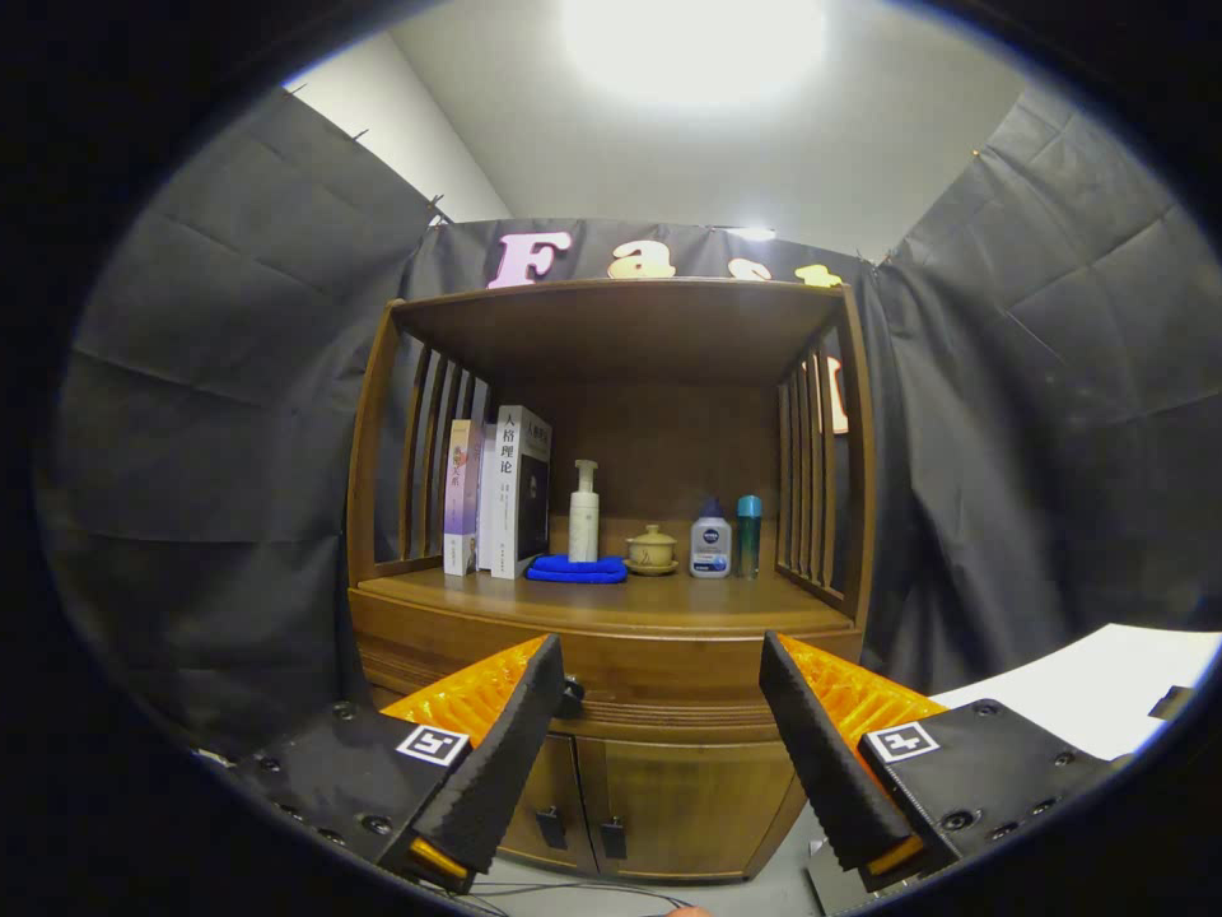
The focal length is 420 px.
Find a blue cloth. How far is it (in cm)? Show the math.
Pixel: (553, 568)
Opposite edges: (527, 568), (625, 570)
Span in the image = sqrt((625 - 527)^2 + (570 - 568)^2) = 98 px
True span: about 13.7 cm
Depth = focal length * true span / span in the image = 420 * 13.7 / 98 = 58.7 cm
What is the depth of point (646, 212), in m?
2.492
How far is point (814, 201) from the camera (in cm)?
215.9
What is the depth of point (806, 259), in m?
1.452
